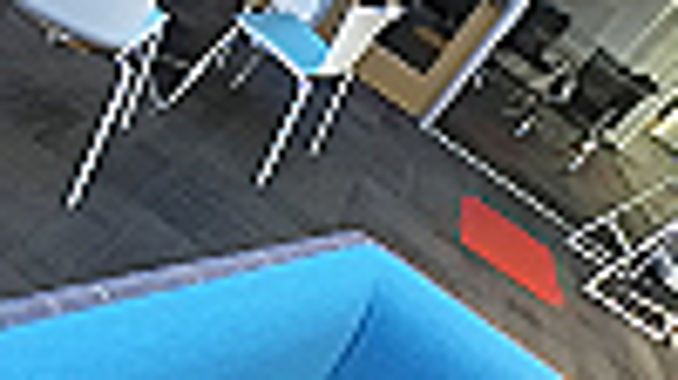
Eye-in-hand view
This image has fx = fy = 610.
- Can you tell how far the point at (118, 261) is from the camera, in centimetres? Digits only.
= 153.0
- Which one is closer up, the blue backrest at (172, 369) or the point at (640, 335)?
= blue backrest at (172, 369)
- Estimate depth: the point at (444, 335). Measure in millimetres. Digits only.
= 808
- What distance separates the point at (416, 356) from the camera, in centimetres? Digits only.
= 80.6
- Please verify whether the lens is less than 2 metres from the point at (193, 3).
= Nope.
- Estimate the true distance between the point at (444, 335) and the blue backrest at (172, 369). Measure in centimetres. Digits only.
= 38.1
